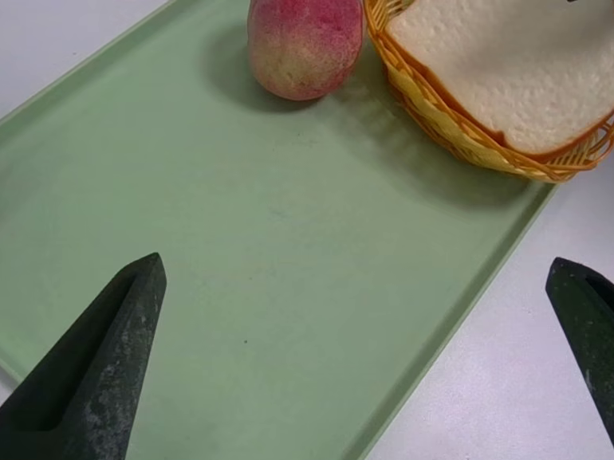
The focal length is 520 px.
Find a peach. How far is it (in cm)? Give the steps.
Location: (305, 33)
Edges: (248, 50), (359, 50)
Span in the image = 359 - 248 = 111 px
Actual span ≈ 6.4 cm
Distance from the camera = focal length · actual span / span in the image = 520 · 6.4 / 111 = 30.0 cm
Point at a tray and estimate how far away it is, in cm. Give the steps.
Location: (333, 236)
Edges: (31, 100), (409, 392)
Span in the image = √((409 - 31)² + (392 - 100)²) = 478 px
Actual span ≈ 27.2 cm
Distance from the camera = focal length · actual span / span in the image = 520 · 27.2 / 478 = 29.6 cm
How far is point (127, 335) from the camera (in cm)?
9.7
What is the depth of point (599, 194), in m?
0.361
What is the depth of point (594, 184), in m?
0.363
